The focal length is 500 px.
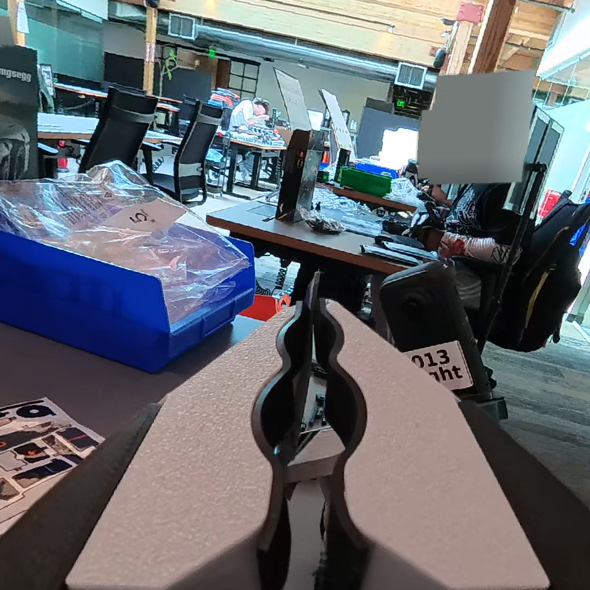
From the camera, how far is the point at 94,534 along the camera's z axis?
0.219 feet

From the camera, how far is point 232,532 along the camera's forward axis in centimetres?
6.6

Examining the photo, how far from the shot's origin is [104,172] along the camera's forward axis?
0.632m

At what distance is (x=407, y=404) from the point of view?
0.301 ft

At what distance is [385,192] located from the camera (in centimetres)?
283.5

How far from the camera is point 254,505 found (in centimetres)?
7.1

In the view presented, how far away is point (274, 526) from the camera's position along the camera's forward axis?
0.221 feet
